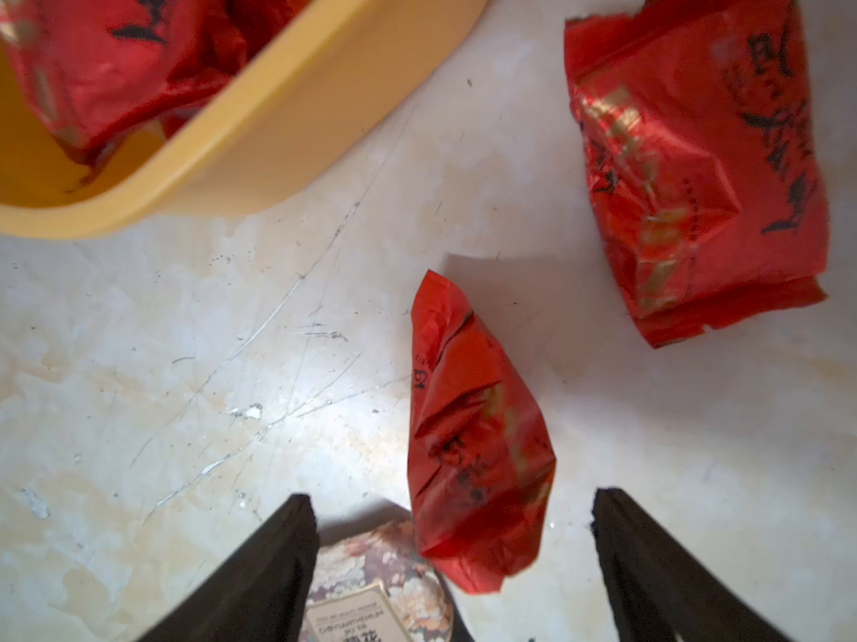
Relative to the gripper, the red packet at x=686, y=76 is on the right.
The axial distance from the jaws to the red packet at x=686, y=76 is 2 in.
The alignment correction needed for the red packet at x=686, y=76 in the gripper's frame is 2 in to the right and 4 in up.
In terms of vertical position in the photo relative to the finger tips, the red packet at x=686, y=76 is further up.
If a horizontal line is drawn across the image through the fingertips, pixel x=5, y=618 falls below it.
